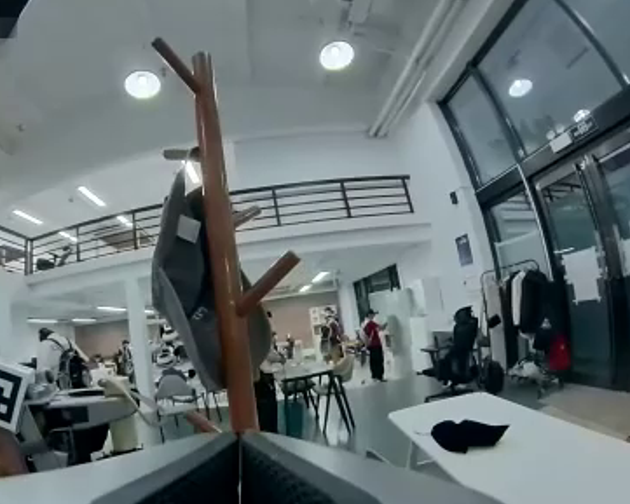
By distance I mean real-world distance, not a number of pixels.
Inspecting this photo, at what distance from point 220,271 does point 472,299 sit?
4645 mm

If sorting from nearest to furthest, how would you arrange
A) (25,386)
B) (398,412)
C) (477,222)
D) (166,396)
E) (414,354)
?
1. (25,386)
2. (398,412)
3. (166,396)
4. (477,222)
5. (414,354)

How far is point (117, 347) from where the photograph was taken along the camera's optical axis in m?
6.457

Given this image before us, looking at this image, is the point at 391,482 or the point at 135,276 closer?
the point at 391,482

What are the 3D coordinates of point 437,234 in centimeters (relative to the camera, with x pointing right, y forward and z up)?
(221.5, 486.8, 35.7)

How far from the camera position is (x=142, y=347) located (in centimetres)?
354.7

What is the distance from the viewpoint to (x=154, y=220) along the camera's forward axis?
4758 millimetres

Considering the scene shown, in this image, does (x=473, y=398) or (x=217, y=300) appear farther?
(x=473, y=398)

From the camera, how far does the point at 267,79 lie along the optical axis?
5012mm

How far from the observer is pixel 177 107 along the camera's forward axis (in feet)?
15.395

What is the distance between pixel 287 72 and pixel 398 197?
3.276 meters

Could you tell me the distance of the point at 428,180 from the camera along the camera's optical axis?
495.2cm

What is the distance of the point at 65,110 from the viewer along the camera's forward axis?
3.696 metres

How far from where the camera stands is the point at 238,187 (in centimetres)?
499.4

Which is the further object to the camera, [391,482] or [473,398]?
[473,398]

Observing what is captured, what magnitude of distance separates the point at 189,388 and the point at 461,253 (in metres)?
4.538

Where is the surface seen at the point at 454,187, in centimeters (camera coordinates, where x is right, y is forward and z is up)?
(228.6, 433.8, 108.9)

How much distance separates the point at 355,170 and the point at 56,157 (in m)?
6.555

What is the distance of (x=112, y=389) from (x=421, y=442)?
1077mm

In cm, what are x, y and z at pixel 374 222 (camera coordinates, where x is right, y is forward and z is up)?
(104.6, 483.1, 52.9)

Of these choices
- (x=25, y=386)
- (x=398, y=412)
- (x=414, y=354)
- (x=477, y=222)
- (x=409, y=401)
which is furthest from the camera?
(x=414, y=354)

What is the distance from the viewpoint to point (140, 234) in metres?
4.603

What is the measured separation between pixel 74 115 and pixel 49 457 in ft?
22.054
